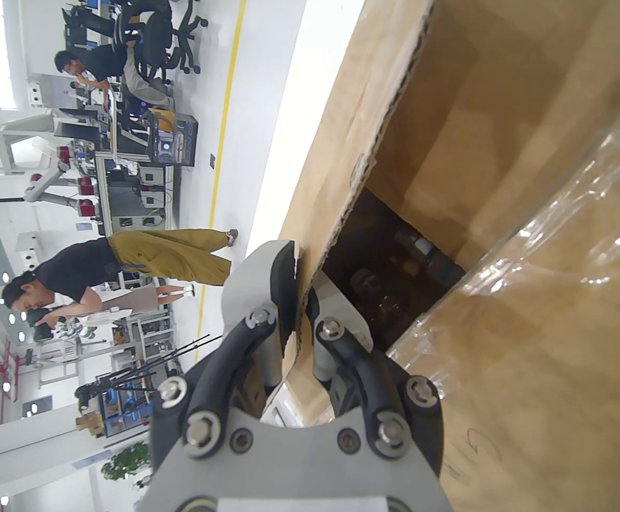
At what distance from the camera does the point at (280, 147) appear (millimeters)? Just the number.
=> 468
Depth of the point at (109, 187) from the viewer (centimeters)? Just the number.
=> 303.4
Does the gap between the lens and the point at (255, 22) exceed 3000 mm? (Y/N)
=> N
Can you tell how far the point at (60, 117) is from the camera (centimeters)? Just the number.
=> 236.3
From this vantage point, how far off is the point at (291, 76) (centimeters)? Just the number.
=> 42.0
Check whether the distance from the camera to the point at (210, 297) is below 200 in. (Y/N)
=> Y
